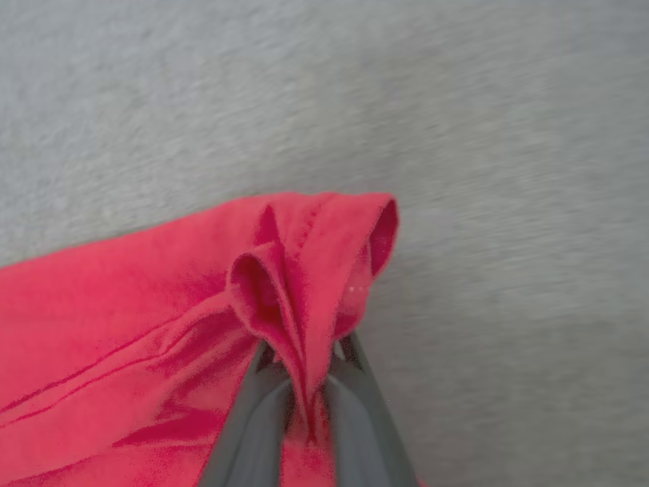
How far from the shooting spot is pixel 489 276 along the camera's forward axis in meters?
0.13

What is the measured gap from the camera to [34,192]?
0.511ft

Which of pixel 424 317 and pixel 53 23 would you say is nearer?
pixel 424 317

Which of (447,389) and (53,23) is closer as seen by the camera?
(447,389)

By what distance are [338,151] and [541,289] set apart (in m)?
0.08

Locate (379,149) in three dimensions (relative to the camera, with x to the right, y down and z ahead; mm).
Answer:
(19, -33, 140)

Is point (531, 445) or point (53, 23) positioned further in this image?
point (53, 23)

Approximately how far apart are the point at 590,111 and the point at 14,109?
232mm

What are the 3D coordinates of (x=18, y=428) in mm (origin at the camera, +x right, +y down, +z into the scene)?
(-112, 68, 134)

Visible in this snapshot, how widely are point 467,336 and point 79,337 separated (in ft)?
0.45

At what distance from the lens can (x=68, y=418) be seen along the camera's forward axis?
0.13 m

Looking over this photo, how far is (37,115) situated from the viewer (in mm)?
163

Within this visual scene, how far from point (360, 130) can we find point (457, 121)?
33mm

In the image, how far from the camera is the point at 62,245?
0.15 m

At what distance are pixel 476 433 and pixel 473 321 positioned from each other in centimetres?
3.4

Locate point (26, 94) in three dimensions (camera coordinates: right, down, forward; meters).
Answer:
(-0.136, -0.068, 0.167)

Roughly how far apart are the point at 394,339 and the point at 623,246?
0.08 m

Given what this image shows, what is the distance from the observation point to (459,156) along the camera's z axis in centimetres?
13.6

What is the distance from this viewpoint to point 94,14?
0.559ft

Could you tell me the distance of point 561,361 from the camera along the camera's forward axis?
0.12 metres

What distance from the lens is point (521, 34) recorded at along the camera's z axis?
14.2 centimetres
